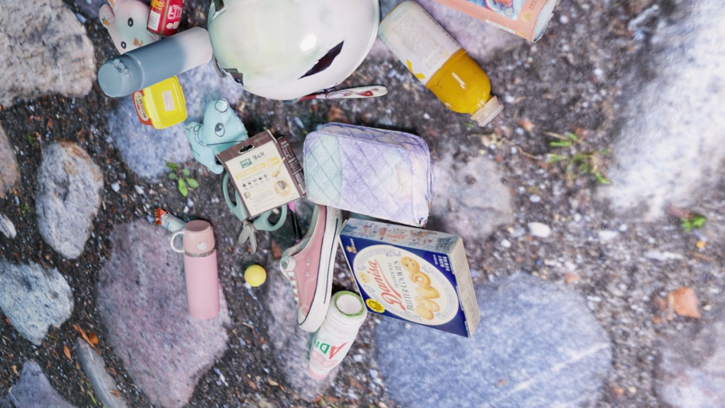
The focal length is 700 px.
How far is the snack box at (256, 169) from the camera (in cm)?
117.0
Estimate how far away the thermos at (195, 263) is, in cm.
137.4
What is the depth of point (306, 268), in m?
1.12
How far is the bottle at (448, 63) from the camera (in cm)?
91.1
